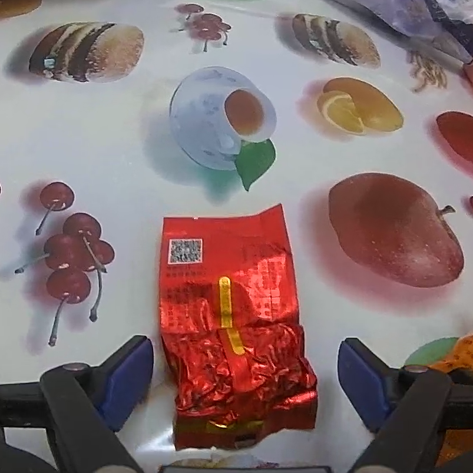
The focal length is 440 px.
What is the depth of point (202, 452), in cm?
13.6
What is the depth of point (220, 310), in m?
0.15
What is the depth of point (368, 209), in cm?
24.1
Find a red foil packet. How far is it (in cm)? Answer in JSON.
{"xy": [229, 308], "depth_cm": 15.6}
